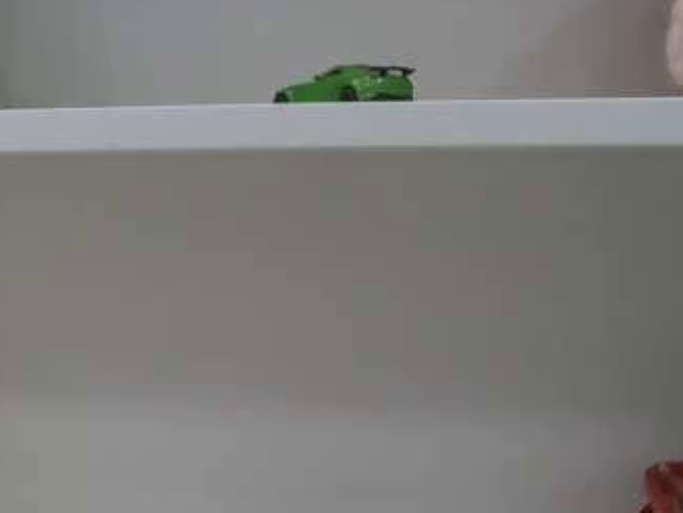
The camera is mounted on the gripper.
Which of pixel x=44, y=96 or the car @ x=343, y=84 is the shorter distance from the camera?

The car @ x=343, y=84 is in front.

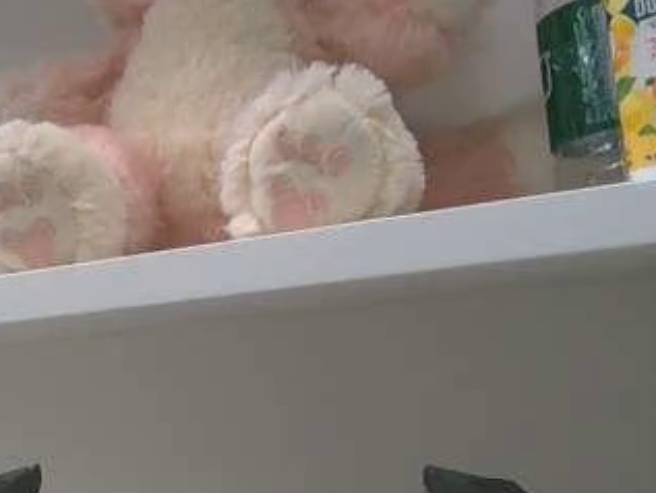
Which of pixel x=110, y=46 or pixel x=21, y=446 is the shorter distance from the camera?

Pixel x=110, y=46 is in front.

